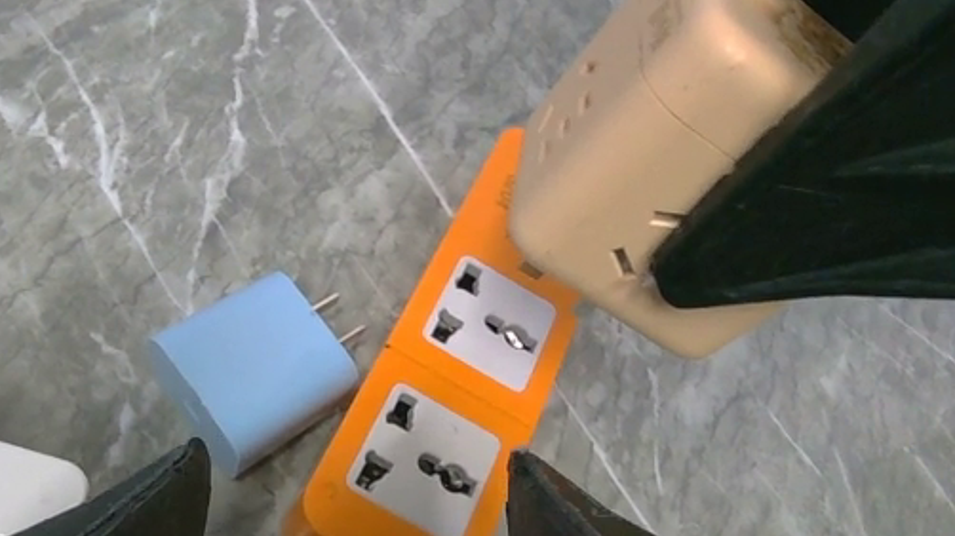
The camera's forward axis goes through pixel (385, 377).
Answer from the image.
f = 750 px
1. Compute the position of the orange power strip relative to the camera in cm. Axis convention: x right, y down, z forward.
[1.6, 1.0, 20.3]
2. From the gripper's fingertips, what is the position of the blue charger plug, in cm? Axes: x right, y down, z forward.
[-3.0, -2.0, 4.7]
